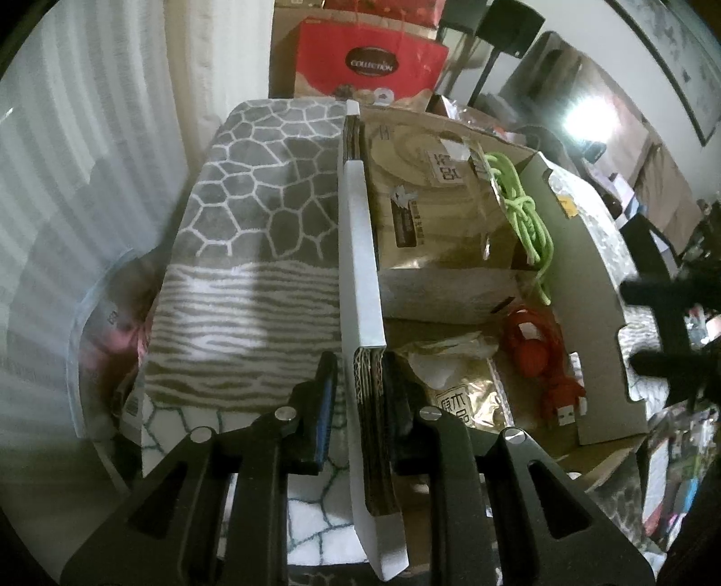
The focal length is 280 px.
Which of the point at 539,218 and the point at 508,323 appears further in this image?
the point at 539,218

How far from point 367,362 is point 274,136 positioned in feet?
0.753

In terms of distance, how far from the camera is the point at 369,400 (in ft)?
0.275

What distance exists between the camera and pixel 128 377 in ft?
1.087

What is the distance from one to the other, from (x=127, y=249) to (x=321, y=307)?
370 millimetres

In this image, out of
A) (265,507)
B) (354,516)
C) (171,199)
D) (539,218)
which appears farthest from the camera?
(171,199)

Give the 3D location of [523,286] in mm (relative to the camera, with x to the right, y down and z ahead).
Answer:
(91, -2, 134)

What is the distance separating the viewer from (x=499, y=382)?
13.6 cm

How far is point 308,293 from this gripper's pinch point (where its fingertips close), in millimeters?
53

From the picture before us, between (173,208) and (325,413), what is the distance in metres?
0.433

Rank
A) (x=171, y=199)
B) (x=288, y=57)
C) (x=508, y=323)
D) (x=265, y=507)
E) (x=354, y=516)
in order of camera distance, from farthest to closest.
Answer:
(x=288, y=57) > (x=171, y=199) > (x=508, y=323) > (x=354, y=516) > (x=265, y=507)

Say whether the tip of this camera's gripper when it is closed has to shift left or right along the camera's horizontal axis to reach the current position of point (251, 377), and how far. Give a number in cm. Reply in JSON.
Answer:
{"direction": "left", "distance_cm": 5.6}

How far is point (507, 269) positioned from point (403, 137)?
10.1 centimetres

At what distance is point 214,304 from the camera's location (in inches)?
5.72

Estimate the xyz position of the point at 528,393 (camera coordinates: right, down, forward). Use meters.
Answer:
(0.109, 0.066, 0.145)

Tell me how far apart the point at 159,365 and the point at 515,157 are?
0.309 meters

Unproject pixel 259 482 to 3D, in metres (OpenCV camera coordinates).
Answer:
(-0.023, 0.045, 0.051)

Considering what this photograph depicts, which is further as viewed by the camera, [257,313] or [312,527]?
[257,313]

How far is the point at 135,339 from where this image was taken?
1.265 ft

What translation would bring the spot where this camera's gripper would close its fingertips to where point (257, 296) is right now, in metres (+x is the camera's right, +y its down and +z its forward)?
(-0.058, -0.031, 0.022)

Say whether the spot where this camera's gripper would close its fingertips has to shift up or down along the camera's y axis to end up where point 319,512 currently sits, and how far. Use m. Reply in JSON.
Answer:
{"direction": "down", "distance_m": 0.075}

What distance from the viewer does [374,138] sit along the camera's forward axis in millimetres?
150

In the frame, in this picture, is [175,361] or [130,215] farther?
[130,215]

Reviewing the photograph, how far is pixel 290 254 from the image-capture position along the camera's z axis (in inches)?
6.68

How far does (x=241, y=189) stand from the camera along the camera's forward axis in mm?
187

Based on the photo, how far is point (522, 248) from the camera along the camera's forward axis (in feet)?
0.407

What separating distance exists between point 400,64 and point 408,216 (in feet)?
1.891
